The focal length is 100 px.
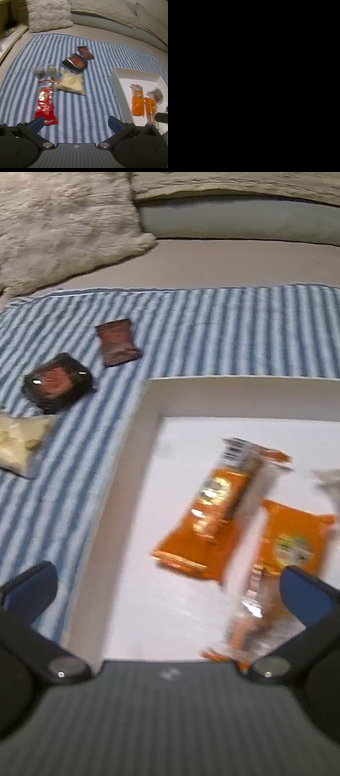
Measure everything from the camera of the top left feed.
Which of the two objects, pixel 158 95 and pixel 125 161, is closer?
pixel 125 161

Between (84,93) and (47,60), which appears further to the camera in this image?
(47,60)

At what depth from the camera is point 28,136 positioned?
0.199 ft

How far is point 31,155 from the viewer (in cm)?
3.9

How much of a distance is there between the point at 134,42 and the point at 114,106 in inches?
31.01

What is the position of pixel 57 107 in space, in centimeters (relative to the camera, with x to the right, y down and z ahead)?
(-6.9, 6.2, 24.3)

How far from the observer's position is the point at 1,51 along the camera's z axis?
0.30 meters

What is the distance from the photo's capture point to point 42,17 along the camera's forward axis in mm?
453

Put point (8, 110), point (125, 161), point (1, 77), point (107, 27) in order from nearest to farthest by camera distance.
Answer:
point (125, 161) < point (8, 110) < point (1, 77) < point (107, 27)

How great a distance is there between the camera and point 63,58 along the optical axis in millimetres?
371

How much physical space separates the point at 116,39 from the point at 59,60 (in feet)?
1.77

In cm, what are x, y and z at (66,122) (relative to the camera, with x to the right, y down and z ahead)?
(-4.2, 9.5, 22.3)

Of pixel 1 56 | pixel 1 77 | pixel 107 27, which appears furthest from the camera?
pixel 107 27

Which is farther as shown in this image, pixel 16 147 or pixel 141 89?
pixel 141 89

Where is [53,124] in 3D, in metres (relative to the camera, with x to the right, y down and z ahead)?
(-0.074, 0.099, 0.212)

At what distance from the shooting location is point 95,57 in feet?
1.42

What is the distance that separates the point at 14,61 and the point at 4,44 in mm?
189

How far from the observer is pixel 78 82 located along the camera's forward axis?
0.29 metres

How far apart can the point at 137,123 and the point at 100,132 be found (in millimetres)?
147

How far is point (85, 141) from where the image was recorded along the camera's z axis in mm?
199

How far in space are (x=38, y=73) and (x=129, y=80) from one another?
1.152 ft

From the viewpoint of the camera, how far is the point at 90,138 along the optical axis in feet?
0.67

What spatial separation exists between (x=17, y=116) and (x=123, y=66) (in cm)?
46.5
